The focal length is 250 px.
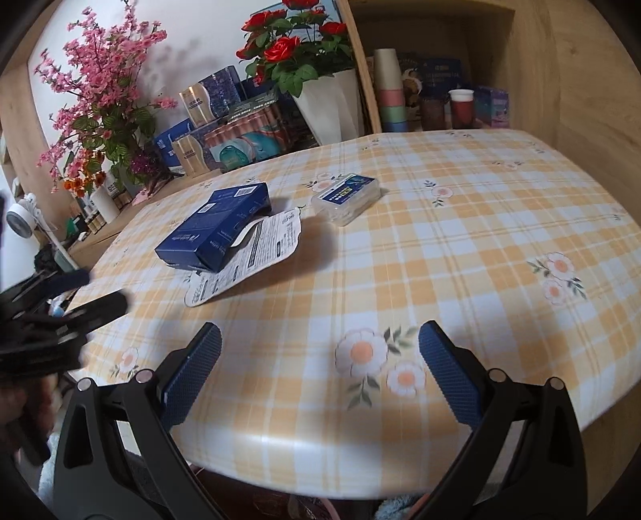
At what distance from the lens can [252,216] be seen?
0.299m

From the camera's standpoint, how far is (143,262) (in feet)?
1.221

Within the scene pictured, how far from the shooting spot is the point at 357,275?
0.736 ft

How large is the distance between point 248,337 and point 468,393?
183mm

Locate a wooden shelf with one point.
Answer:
[533, 60]

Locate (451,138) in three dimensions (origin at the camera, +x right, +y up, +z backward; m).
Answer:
(0.270, 0.246, -0.420)

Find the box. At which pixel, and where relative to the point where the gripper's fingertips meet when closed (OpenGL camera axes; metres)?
[212, 228], offset (-0.127, 0.069, -0.138)

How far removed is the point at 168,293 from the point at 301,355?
0.215 m

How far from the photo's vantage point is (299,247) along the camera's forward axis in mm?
276

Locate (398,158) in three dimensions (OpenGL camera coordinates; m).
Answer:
(0.134, 0.170, -0.388)

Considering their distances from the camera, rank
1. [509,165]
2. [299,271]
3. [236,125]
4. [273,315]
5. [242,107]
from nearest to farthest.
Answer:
[273,315], [299,271], [509,165], [236,125], [242,107]

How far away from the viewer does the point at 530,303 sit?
147 millimetres

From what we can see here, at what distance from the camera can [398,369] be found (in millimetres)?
151

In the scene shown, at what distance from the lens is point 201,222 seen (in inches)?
11.98

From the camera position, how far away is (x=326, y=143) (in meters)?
0.573

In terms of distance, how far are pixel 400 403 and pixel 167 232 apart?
487 millimetres

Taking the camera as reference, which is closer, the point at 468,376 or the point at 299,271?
the point at 468,376

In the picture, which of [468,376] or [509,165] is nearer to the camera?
[468,376]

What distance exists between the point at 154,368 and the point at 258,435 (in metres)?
0.144
